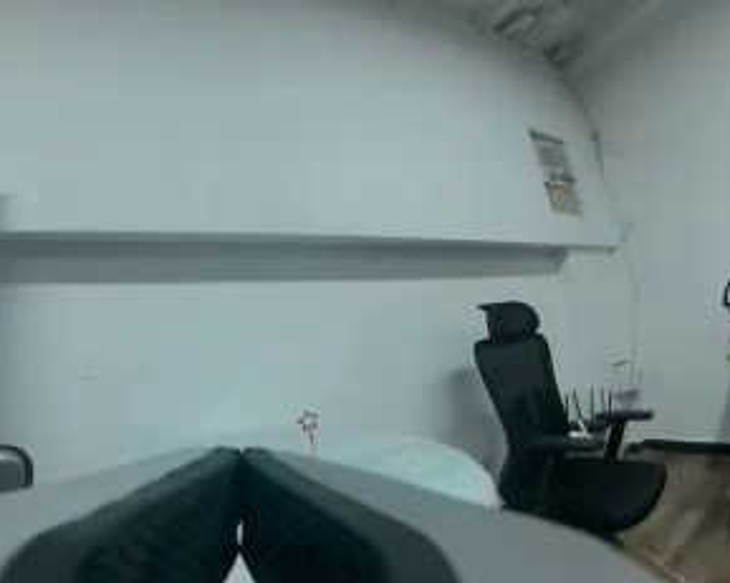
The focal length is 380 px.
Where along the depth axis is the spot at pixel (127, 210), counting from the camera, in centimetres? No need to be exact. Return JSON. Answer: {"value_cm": 107}
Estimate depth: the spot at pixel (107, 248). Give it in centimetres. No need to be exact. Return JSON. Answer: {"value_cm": 114}
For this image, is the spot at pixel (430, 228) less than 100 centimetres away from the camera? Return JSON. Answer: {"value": false}
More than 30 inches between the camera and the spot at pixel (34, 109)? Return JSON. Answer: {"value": true}
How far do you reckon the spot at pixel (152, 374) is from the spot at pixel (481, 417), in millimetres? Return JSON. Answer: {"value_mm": 1604}
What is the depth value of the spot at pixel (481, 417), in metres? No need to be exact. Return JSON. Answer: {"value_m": 2.01}
